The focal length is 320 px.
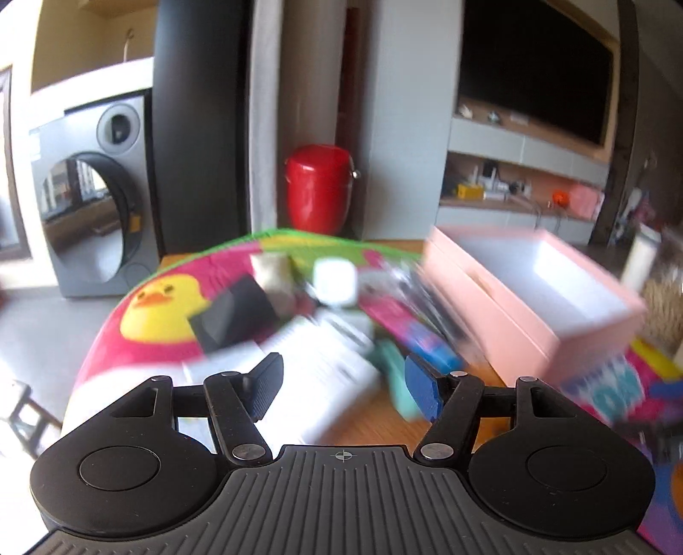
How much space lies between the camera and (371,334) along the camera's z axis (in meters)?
0.253

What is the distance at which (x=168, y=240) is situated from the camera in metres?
1.105

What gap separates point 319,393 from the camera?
0.180 meters

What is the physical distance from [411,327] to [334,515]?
0.230 m

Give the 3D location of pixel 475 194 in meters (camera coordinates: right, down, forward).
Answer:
(0.868, -0.572, 1.899)

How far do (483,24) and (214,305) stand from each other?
205.5 centimetres

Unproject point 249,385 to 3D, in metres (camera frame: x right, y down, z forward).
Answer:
(-0.031, 0.034, 0.099)

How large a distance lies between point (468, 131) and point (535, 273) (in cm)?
149.0

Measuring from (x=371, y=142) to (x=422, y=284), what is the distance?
141.0 cm

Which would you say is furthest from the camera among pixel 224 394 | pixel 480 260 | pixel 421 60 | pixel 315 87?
pixel 421 60

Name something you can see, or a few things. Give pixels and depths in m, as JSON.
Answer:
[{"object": "white carton", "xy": [325, 376], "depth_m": 0.188}]

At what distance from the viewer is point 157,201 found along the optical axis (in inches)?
39.99

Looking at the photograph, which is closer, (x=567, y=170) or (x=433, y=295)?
(x=433, y=295)

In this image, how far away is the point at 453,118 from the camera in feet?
4.955

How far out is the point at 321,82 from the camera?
3.916 ft

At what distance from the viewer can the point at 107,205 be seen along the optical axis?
2.962 feet

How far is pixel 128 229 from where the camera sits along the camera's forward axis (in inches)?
38.13

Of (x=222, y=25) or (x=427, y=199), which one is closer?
(x=222, y=25)
